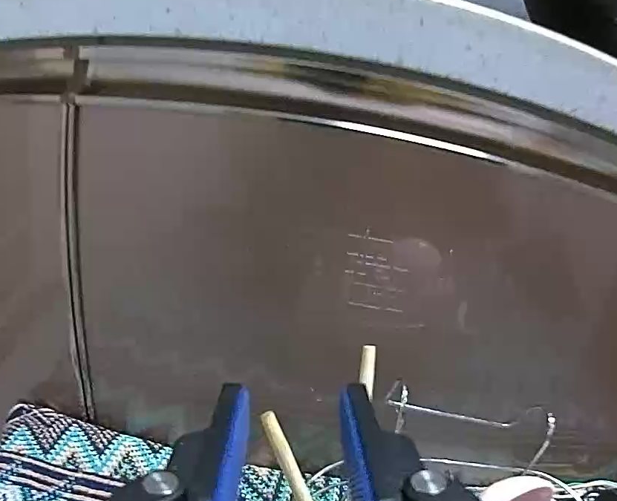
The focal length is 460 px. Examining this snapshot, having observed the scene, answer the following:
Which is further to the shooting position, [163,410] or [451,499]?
[163,410]

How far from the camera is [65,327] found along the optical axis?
0.978 feet

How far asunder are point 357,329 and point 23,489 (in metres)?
0.265

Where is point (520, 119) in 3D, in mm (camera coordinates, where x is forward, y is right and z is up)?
(231, 120, 75)

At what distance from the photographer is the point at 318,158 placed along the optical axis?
24.7 cm

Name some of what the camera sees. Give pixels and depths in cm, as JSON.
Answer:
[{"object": "chopstick", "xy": [301, 496], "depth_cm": 15.4}]

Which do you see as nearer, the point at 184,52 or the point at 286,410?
the point at 184,52

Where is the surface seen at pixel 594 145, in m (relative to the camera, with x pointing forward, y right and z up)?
(0.233, 0.173, 0.066)

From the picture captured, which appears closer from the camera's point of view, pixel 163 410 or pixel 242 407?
pixel 242 407

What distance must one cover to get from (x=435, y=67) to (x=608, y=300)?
0.668 ft

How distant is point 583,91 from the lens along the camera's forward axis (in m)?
0.215

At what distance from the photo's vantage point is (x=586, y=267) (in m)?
0.264

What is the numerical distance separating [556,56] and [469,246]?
0.125 metres

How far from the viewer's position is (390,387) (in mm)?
305

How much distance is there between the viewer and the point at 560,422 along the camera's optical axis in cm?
31.9

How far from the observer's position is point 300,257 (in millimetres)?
270

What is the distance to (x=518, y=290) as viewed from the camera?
0.273m

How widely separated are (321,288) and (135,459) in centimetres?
19.6
